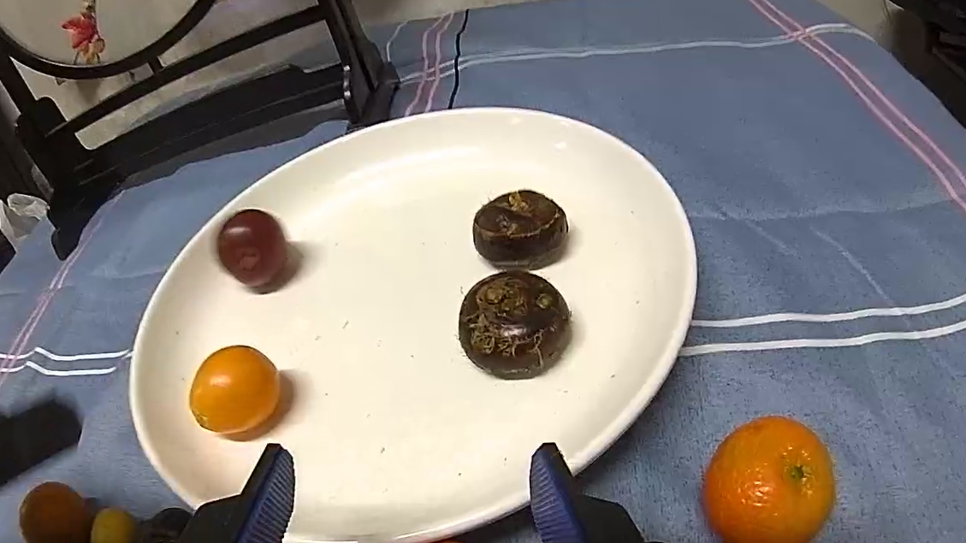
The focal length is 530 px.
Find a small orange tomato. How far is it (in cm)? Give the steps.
Position in the image: (237, 386)
Opposite edges: (234, 345), (234, 435)
Span in the image = 435 - 345 = 90 px
True span ≈ 3.6 cm
Distance = focal length × true span / span in the image = 530 × 3.6 / 90 = 21.2 cm
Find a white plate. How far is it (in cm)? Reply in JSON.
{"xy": [412, 447], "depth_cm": 18.9}
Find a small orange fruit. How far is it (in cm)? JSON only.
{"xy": [769, 478], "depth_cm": 11.7}
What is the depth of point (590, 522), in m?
0.086
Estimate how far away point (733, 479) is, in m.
0.125
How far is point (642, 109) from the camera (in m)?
0.308
